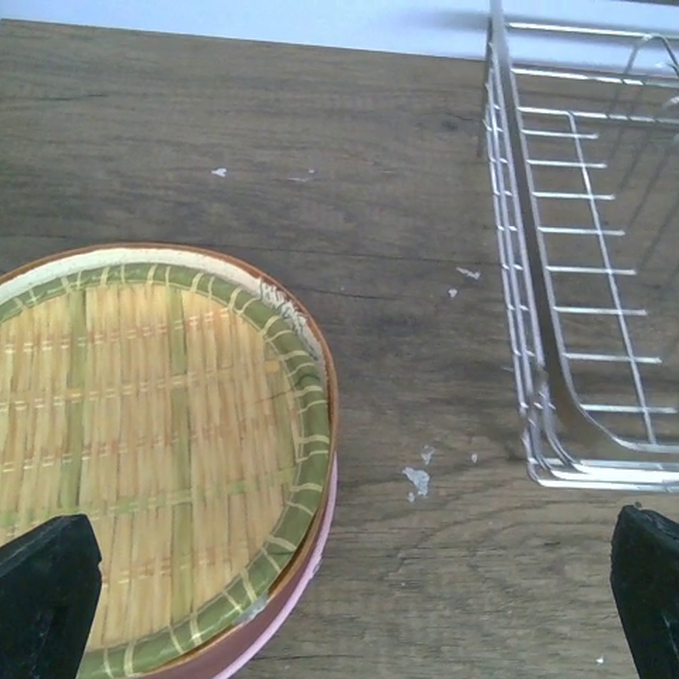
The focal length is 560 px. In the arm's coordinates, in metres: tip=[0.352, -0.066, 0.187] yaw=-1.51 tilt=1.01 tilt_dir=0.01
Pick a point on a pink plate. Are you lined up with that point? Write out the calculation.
Pink plate: at (256, 628)
Spot straight below the gripper: (327, 640)
Offset right in the picture ≈ -0.027 m
Offset up in the picture ≈ 0.001 m
Picture right, in the arm's axes = (cos(yaw), sin(yaw)) = (cos(-1.51), sin(-1.51)) = (0.061, -0.998)
Picture up, in the arm's axes = (-sin(yaw), cos(yaw)) = (0.998, 0.061)
Move = offset right * picture right + offset up * picture up = -0.027 * (0.061, -0.998) + 0.001 * (0.998, 0.061) = (-0.001, 0.027) m
New position = tip + move = (0.352, -0.066) + (-0.001, 0.027) = (0.351, -0.039) m
Distance to move = sqrt((-0.001)^2 + 0.027^2) = 0.027 m
Lined up (within 0.02 m)? 0.027 >= 0.02, so no
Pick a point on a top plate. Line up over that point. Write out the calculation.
Top plate: at (105, 425)
Spot straight below the gripper: (327, 640)
Offset right in the picture ≈ -0.100 m
Offset up in the picture ≈ 0.081 m
Picture right, in the arm's axes = (cos(yaw), sin(yaw)) = (cos(-1.51), sin(-1.51)) = (0.061, -0.998)
Picture up, in the arm's axes = (-sin(yaw), cos(yaw)) = (0.998, 0.061)
Move = offset right * picture right + offset up * picture up = -0.100 * (0.061, -0.998) + 0.081 * (0.998, 0.061) = (0.075, 0.105) m
New position = tip + move = (0.352, -0.066) + (0.075, 0.105) = (0.427, 0.039) m
Distance to move = sqrt(0.075^2 + 0.105^2) = 0.129 m
Lined up before the move (within 0.02 m)? 0.129 >= 0.02, so no
